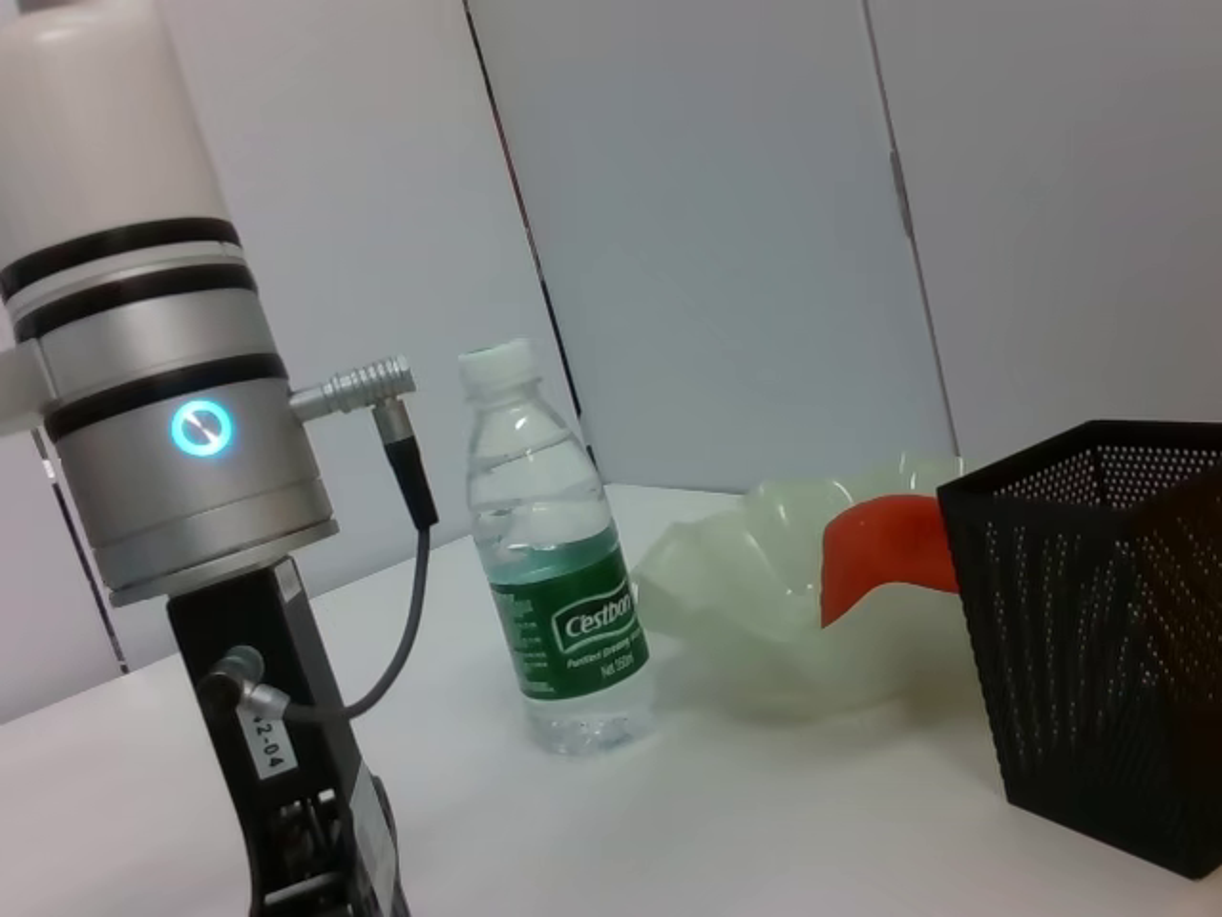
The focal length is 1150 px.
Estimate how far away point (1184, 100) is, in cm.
50.2
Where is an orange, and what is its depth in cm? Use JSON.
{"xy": [883, 547], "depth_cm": 47.3}
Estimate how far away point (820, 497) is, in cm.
61.5
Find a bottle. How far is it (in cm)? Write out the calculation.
Pixel: (556, 575)
Opposite edges: (487, 348), (610, 745)
Span in pixels = √((610 − 487)² + (745 − 348)²) = 416 px
Actual span ≈ 17.6 cm
Distance from the camera = focal length × actual span ÷ span in pixels = 1150 × 17.6 ÷ 416 = 48.7 cm
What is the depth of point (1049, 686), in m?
0.34
